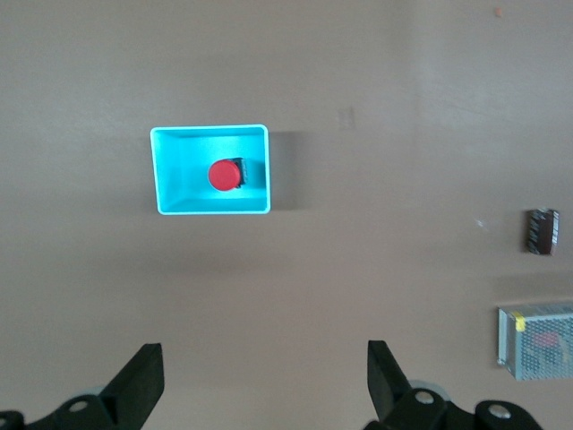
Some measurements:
<question>Locate a cyan tray and estimate the distance from the camera (centimetres).</question>
<answer><211, 129>, 42 cm</answer>
